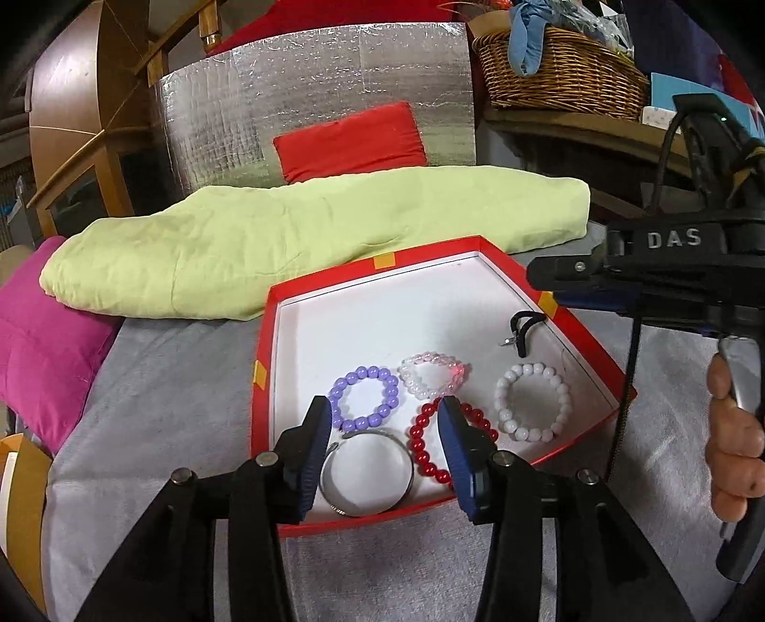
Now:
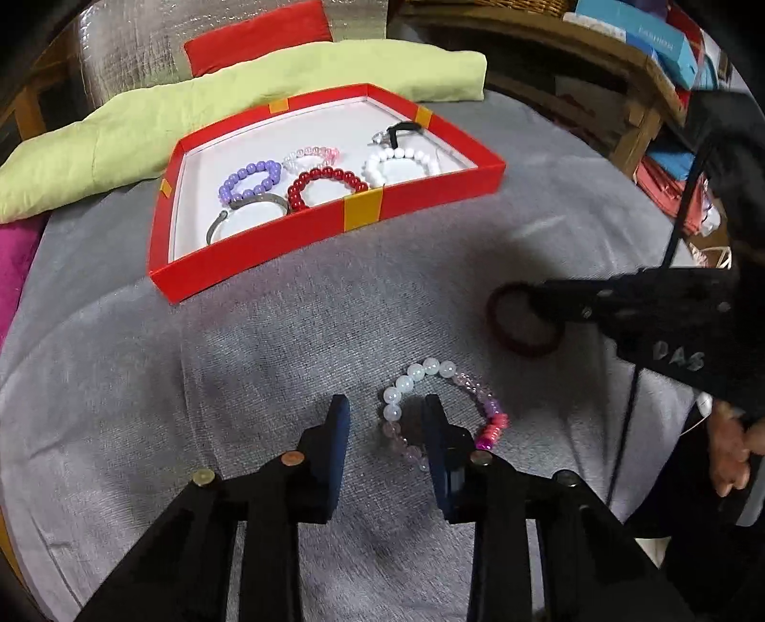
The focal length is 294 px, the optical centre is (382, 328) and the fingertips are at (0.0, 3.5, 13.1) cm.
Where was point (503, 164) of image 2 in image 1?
[636, 394]
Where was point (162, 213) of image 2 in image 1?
[258, 416]
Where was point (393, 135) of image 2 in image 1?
[520, 340]
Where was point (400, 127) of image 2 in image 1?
[523, 314]
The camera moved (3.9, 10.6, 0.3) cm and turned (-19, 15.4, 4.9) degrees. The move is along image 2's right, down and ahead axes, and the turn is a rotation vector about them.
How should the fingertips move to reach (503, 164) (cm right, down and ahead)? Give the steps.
Match in image 1: (636, 394)
Lens distortion: too large to triangulate
Depth by eye ≈ 19.3 cm
Right of the camera ≈ 9.7 cm
Down from the camera ≈ -13.1 cm
Offset = (right, down, depth) - fingertips = (9.7, -13.1, 19.3) - (0.0, 3.5, 13.1) = (9.7, -16.6, 6.2) cm
Would the fingertips close on that exact spot? no
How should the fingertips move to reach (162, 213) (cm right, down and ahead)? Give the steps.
Match in image 1: (258, 416)
Lens distortion: too large to triangulate
Depth by eye ≈ 17.4 cm
Right of the camera ≈ -17.6 cm
Down from the camera ≈ -9.3 cm
Offset = (right, down, depth) - fingertips = (-17.6, -9.3, 17.4) - (0.0, 3.5, 13.1) = (-17.6, -12.8, 4.3) cm
Would the fingertips close on that exact spot? no
